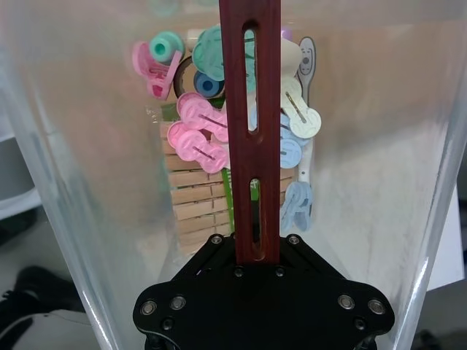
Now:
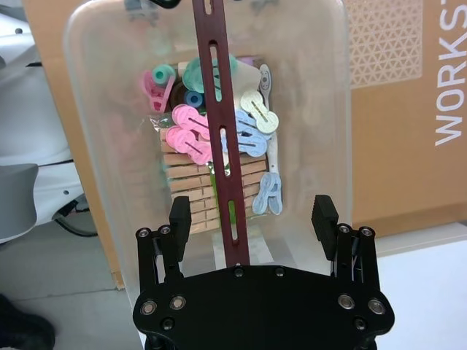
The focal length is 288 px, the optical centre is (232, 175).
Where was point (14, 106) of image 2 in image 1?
out of view
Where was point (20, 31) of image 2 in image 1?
out of view
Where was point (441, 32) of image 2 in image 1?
out of view
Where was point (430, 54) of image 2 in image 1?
out of view
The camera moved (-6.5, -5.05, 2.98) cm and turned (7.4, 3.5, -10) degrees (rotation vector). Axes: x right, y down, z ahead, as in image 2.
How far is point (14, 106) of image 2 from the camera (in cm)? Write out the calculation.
In image 1: out of view, so can't triangulate
Depth ≈ 44.7 cm
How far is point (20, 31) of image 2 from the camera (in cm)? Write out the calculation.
In image 1: out of view, so can't triangulate
Depth ≈ 52.0 cm
